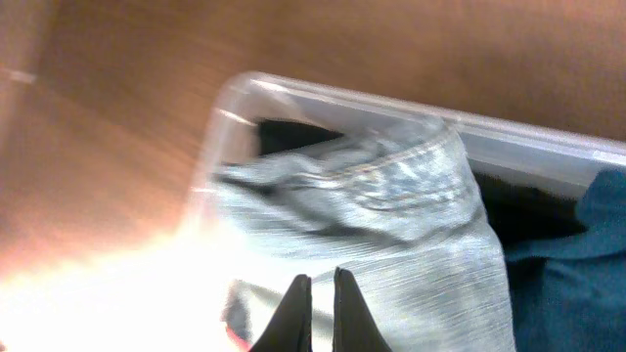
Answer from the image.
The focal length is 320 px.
The actual distance between the surface at column 518, row 95 and the surface at column 156, row 287 is close to 44.8 centimeters.
From the lens, the surface at column 111, row 191 is about 43.8 centimeters away.
Looking through the camera, the surface at column 176, row 102 is about 41.7 centimeters away.
The surface at column 152, row 244 is at a depth of 40.3 centimeters.
The surface at column 46, row 110 is at a depth of 50.6 centimeters.
The depth of the surface at column 513, row 98 is 28.5 centimeters.
